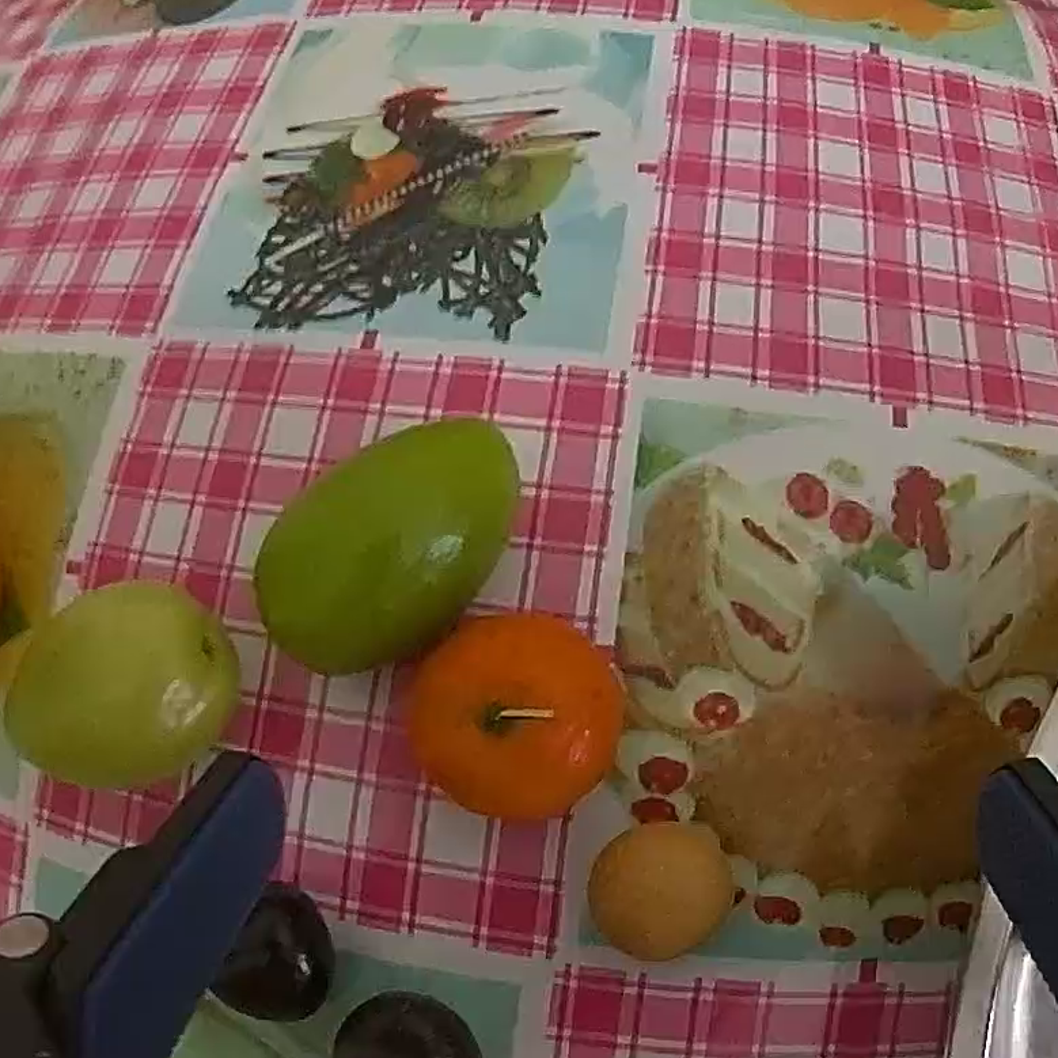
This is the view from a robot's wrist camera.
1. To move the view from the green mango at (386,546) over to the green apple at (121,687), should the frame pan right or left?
left
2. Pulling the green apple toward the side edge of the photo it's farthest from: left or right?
right
